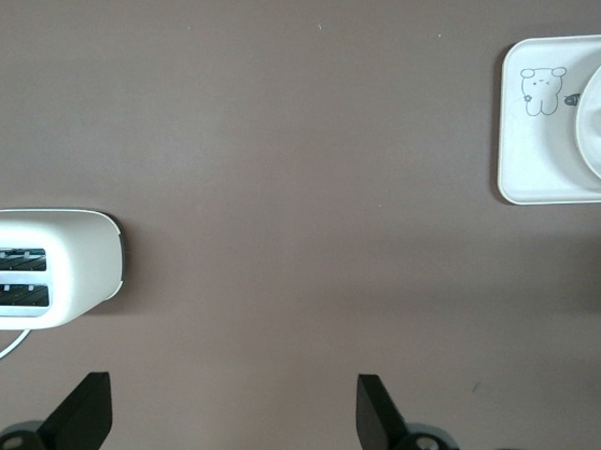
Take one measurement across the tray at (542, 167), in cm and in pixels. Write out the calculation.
True size ≈ 22.1 cm
Opposite edges: (549, 38), (549, 202)
Size in the image = 202 − 38 = 164 px
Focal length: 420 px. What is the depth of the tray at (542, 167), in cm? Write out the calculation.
Depth = focal length × true size ÷ size in the image = 420 × 22.1 ÷ 164 = 56.6 cm
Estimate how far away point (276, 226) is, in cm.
61.1
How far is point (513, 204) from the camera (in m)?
0.590
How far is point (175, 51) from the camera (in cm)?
58.5
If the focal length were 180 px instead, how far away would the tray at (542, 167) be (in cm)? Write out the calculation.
Depth = focal length × true size ÷ size in the image = 180 × 22.1 ÷ 164 = 24.3 cm
